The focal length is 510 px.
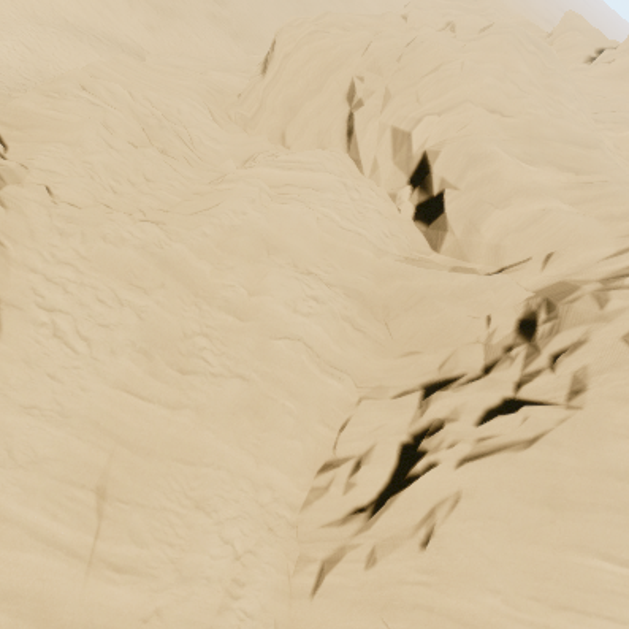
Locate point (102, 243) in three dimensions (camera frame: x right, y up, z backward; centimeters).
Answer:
(-553, 188, -1299)

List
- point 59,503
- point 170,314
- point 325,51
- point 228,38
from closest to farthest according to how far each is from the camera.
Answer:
1. point 59,503
2. point 170,314
3. point 325,51
4. point 228,38

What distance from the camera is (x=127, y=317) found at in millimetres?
12561

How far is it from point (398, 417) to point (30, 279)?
10451mm

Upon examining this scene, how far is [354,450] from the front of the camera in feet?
49.0

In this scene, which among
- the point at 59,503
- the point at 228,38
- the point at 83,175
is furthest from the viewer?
the point at 228,38

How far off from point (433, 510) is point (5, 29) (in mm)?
36845

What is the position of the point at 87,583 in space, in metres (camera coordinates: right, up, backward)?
(-4.49, -5.30, -10.20)

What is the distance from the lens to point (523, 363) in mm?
14592

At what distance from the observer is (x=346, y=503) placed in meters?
14.0

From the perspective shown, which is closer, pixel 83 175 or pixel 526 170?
pixel 83 175

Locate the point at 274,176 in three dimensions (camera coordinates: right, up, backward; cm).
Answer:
(-146, 505, -1821)

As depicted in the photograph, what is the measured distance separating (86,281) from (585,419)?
1271 centimetres

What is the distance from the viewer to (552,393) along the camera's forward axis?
44.3 feet

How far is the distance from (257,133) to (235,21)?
107ft

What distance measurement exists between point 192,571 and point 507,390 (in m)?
9.36

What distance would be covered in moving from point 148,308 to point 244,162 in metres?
10.2

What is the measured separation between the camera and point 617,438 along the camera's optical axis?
12642 millimetres

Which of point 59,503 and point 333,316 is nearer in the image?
point 59,503

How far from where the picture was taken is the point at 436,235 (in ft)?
61.1

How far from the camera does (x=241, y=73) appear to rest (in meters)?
35.7

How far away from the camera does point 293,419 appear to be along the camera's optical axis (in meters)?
14.6

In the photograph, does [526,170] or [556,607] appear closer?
[556,607]
